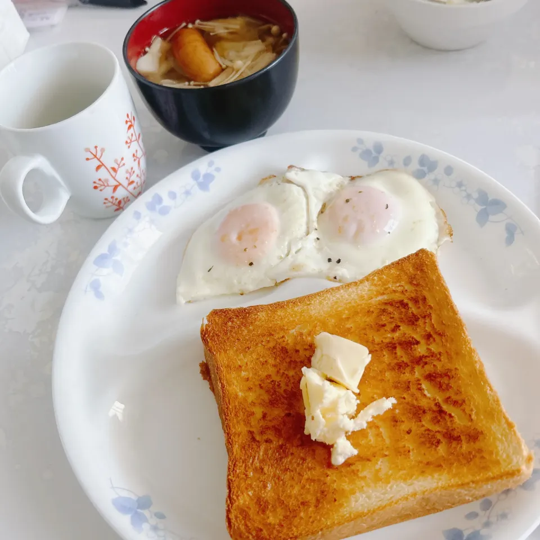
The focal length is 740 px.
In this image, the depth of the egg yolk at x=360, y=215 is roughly 38.1 cm.
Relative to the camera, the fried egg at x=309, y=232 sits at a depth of 38.5 cm.
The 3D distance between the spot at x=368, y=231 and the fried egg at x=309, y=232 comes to 3.0 cm.
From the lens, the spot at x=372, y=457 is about 32.1 cm away.
